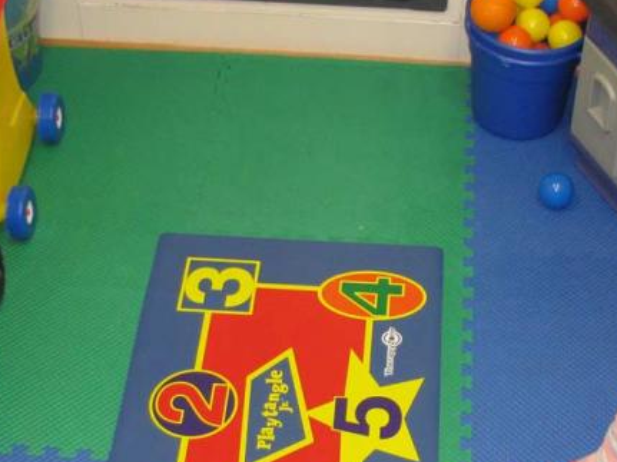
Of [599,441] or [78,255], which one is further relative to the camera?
[78,255]

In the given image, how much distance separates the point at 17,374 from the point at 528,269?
4.53 feet

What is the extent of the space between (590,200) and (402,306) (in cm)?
76

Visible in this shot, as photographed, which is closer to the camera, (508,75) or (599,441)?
(599,441)

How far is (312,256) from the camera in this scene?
338 centimetres

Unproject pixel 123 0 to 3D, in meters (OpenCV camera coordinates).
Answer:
(-0.60, -0.76, 4.13)

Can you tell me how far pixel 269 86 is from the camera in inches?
160

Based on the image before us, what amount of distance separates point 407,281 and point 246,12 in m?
1.29

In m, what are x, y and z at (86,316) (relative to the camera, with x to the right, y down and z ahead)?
(-0.57, 0.23, 3.23)

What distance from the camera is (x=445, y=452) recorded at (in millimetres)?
2835

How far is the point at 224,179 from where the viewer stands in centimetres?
368

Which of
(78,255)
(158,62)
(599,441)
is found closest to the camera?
(599,441)

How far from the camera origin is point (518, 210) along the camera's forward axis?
11.6 ft

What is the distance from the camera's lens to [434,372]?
3030mm

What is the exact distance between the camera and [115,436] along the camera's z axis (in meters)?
2.91

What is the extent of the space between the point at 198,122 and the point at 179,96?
0.51ft

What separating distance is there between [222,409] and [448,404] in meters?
0.55

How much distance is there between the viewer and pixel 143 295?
10.8ft

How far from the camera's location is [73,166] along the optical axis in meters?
3.74

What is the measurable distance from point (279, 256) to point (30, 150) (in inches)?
36.2

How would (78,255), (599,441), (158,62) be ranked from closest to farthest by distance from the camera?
(599,441) → (78,255) → (158,62)

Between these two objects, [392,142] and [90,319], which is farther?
[392,142]

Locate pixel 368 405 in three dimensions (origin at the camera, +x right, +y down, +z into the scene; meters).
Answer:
(0.15, 0.43, 2.95)
